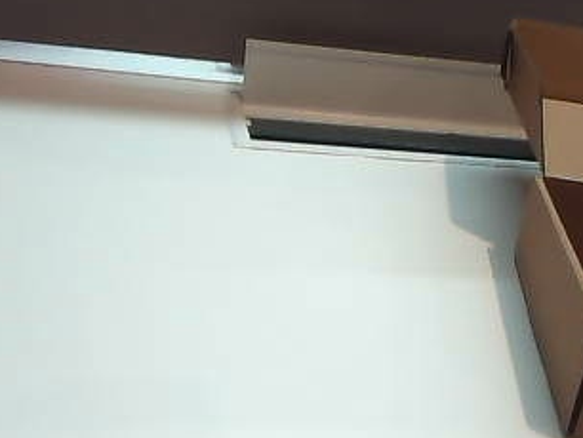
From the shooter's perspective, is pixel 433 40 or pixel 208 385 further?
pixel 433 40

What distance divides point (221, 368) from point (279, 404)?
37 millimetres

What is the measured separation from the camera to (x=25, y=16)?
2.481 feet

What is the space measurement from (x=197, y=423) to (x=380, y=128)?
426 mm

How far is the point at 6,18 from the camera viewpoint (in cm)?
75.6

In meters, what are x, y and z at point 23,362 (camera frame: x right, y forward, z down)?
(-0.123, 0.406, 0.067)

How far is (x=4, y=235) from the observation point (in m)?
0.509

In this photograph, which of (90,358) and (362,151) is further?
(362,151)

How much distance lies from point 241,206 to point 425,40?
30.4cm

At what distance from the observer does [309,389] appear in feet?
1.354

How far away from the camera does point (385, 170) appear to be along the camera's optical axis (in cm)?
67.1

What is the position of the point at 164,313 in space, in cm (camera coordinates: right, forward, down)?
(-6.6, 45.6, 5.0)

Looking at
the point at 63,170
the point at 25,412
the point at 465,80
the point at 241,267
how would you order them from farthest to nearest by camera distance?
the point at 465,80, the point at 63,170, the point at 241,267, the point at 25,412

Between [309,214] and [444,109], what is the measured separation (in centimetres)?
25.0

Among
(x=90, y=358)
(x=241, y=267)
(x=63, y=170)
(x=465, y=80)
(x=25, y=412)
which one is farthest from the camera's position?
(x=465, y=80)

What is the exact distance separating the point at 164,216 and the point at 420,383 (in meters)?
0.212

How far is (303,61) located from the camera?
754 mm

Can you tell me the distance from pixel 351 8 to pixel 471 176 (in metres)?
0.196

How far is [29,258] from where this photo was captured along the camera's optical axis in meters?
0.490

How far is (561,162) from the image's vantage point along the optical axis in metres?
0.572

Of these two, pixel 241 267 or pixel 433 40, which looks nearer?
pixel 241 267

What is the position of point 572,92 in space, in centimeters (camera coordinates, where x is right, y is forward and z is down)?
(23.1, 70.3, -10.4)

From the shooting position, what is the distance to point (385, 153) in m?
0.705
